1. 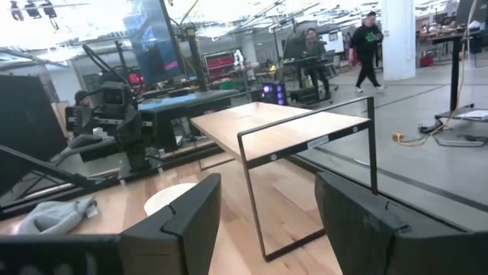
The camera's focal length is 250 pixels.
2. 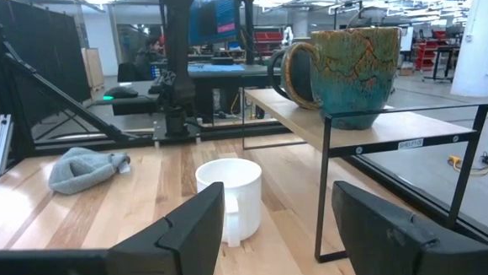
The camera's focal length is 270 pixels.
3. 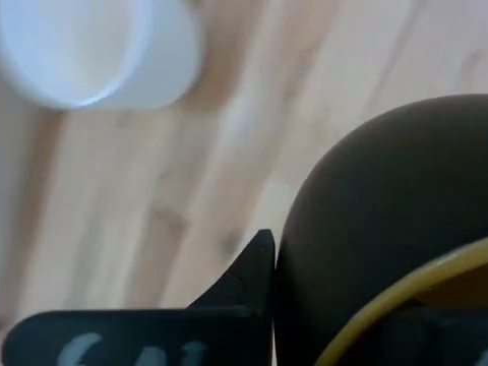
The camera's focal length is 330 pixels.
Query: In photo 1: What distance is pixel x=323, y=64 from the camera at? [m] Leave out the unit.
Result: 4.25
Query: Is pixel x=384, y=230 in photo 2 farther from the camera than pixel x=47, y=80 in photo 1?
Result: No
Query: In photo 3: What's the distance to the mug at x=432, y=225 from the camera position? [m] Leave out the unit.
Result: 0.06
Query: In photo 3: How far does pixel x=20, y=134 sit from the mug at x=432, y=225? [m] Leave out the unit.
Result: 0.33
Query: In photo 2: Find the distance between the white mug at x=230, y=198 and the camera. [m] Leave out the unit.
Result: 0.32
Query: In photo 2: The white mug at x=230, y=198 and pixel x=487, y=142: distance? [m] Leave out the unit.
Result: 3.57
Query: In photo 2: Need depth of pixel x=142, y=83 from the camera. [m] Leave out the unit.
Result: 1.37
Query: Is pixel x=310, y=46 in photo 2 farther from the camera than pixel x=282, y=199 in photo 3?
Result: Yes
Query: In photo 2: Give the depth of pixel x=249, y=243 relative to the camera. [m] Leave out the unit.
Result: 0.36
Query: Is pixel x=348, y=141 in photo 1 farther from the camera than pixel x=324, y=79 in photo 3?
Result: Yes
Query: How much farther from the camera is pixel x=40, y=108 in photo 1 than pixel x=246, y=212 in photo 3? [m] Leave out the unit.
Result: 3.41
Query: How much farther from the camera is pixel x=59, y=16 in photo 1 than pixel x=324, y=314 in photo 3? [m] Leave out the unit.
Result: 3.75
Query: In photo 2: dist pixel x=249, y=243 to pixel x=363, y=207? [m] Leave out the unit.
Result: 0.31
